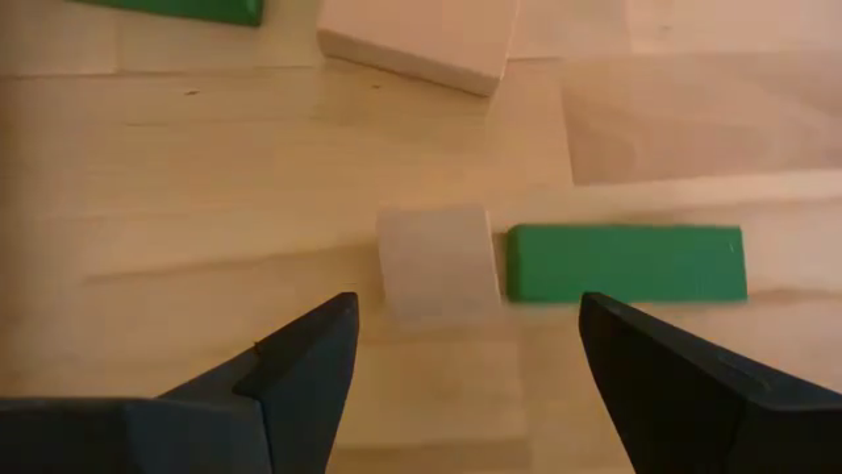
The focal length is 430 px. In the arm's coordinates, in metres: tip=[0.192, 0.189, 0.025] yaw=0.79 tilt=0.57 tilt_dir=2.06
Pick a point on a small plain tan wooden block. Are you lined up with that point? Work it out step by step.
Small plain tan wooden block: at (438, 261)
Spot straight below the gripper: (442, 316)
Gap right in the picture ≈ -0.002 m
Gap up in the picture ≈ 0.018 m
Picture right, in the arm's axes = (cos(yaw), sin(yaw)) = (cos(0.79), sin(0.79)) = (0.704, 0.710)
Picture up, in the arm's axes = (-sin(yaw), cos(yaw)) = (-0.710, 0.704)
Move = gap right × picture right + gap up × picture up = -0.002 × (0.704, 0.710) + 0.018 × (-0.710, 0.704) = (-0.014, 0.011) m
Goal = tip + move = (0.192, 0.189) + (-0.014, 0.011) = (0.178, 0.200) m
Length of the move = √((-0.014)² + 0.011²) = 0.018 m
Lined up (within 0.02 m)? 0.018 < 0.02, so yes
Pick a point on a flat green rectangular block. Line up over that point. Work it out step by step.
Flat green rectangular block: at (625, 263)
Spot straight below the gripper: (442, 316)
Gap right in the picture ≈ 0.065 m
Gap up in the picture ≈ 0.018 m
Picture right, in the arm's axes = (cos(yaw), sin(yaw)) = (cos(0.79), sin(0.79)) = (0.704, 0.710)
Picture up, in the arm's axes = (-sin(yaw), cos(yaw)) = (-0.710, 0.704)
Move = gap right × picture right + gap up × picture up = 0.065 × (0.704, 0.710) + 0.018 × (-0.710, 0.704) = (0.033, 0.059) m
Goal = tip + move = (0.192, 0.189) + (0.033, 0.059) = (0.225, 0.248) m
Length of the move = √(0.033² + 0.059²) = 0.068 m
Lined up already (within 0.02 m)? 0.068 ≥ 0.02, so no
